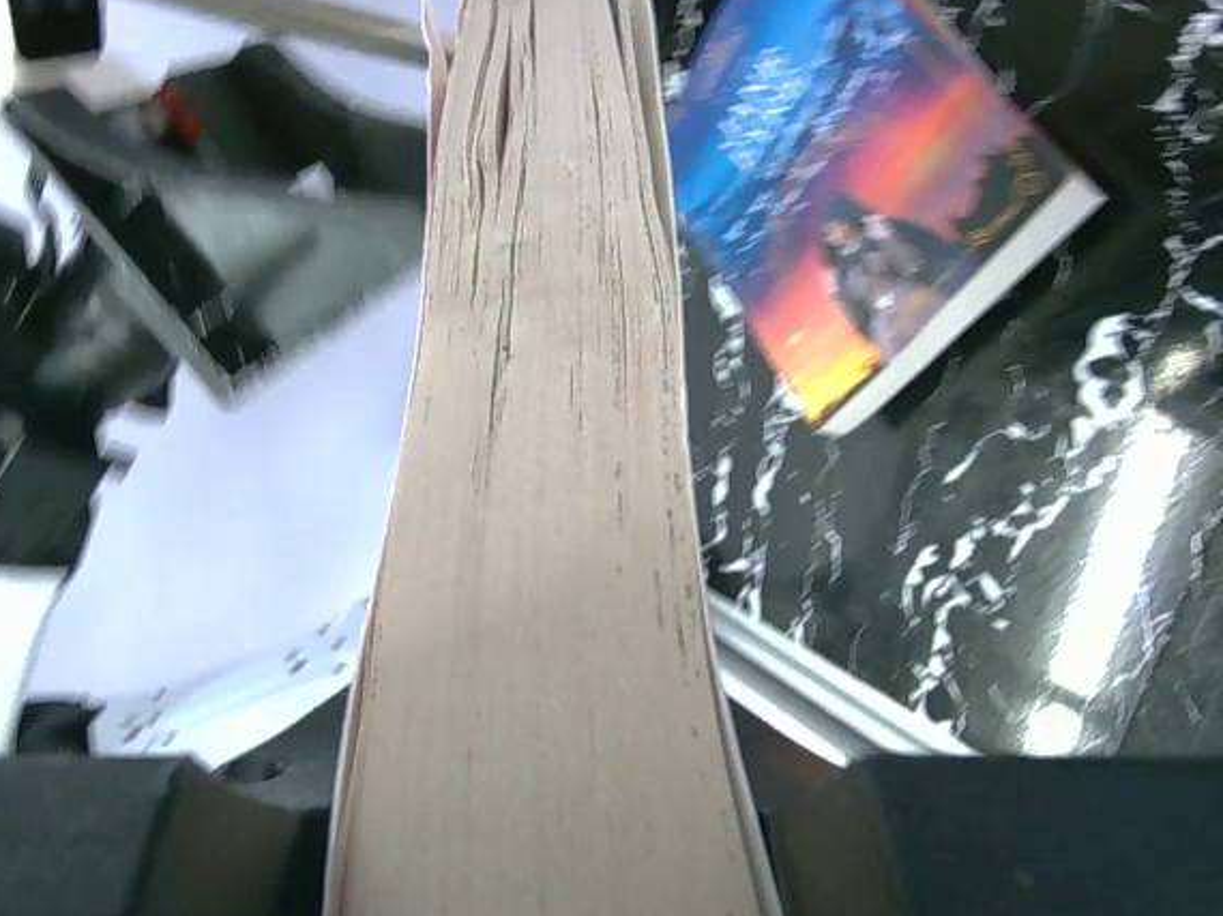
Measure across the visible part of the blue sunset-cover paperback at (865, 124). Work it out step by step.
Real span ≈ 15.1 cm
Endpoints: (708, 260), (960, 43)
Span in the image = sqrt((960 - 708)^2 + (260 - 43)^2) = 333 px
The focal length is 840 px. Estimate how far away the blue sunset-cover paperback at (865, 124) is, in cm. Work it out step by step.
Distance = focal length * real span / span in the image = 840 * 15.1 / 333 = 38.1 cm
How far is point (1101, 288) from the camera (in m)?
0.331
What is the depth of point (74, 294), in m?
0.303
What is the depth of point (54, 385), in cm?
32.8
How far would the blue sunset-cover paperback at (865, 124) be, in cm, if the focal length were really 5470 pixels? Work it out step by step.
Distance = focal length * real span / span in the image = 5470 * 15.1 / 333 = 248.0 cm
